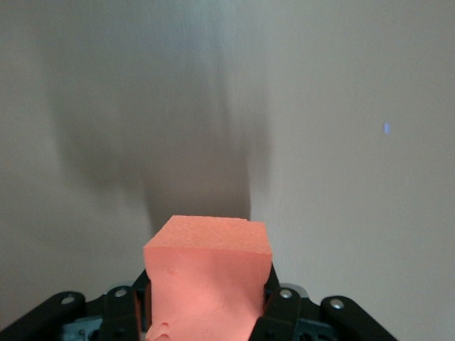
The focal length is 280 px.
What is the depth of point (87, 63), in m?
0.175
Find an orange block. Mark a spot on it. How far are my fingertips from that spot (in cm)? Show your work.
Where the fingertips would meet: pixel (212, 277), depth ≈ 16.4 cm
Orange block: pixel (209, 263), depth ≈ 13.2 cm
Forward = object depth - fingertip depth = 13.2 - 16.4 = -3.2 cm
Right of the fingertips ≈ 0.1 cm
Down from the fingertips ≈ -1.9 cm
Distance = sqrt(forward^2 + right^2 + down^2) = sqrt((-3.2)^2 + 0.1^2 + (-1.9)^2) = 3.7 cm
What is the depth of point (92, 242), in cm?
19.7
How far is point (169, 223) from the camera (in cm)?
16.4
